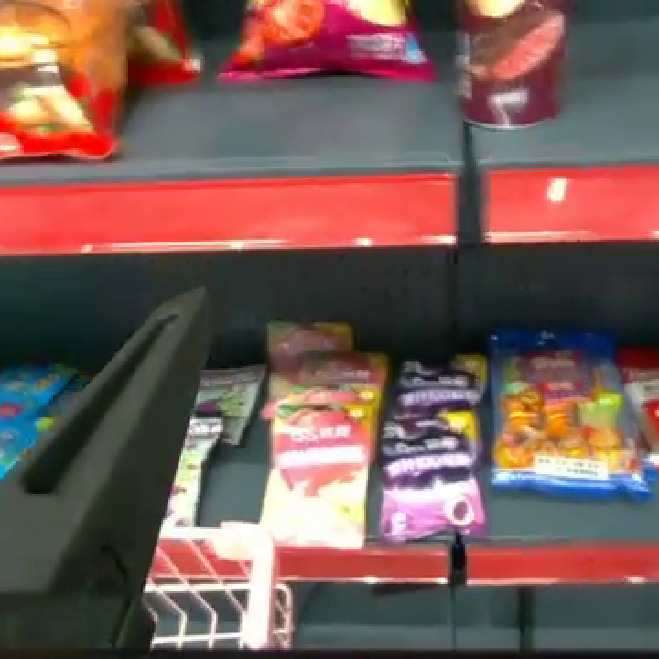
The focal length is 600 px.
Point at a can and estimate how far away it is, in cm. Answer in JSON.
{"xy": [511, 30], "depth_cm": 33.5}
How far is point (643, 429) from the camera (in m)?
0.679
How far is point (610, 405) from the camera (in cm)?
69.1
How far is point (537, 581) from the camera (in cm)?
61.5
